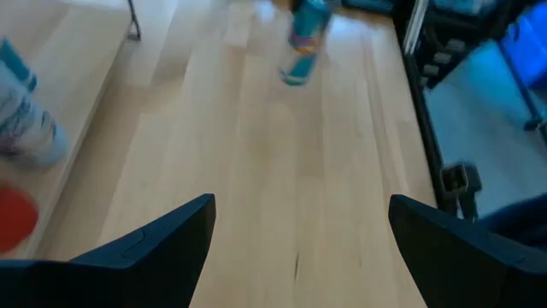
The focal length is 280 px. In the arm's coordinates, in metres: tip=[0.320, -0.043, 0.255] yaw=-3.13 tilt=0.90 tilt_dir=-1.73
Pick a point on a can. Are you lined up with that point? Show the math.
Can: at (320, 14)
Where the gripper would land if lowered vertically: (239, 281)
Gap right in the picture ≈ 0.065 m
Gap up in the picture ≈ 0.289 m
Picture right, in the arm's axes = (cos(yaw), sin(yaw)) = (cos(-3.13), sin(-3.13)) = (-1.000, -0.012)
Picture up, in the arm's axes = (-sin(yaw), cos(yaw)) = (0.012, -1.000)
Move = gap right × picture right + gap up × picture up = 0.065 × (-1.000, -0.012) + 0.289 × (0.012, -1.000) = (-0.062, -0.290) m
Goal = tip + move = (0.320, -0.043) + (-0.062, -0.290) = (0.258, -0.333) m
Length of the move = √((-0.062)² + (-0.290)²) = 0.297 m
Lined up (within 0.02 m)? 0.297 ≥ 0.02, so no
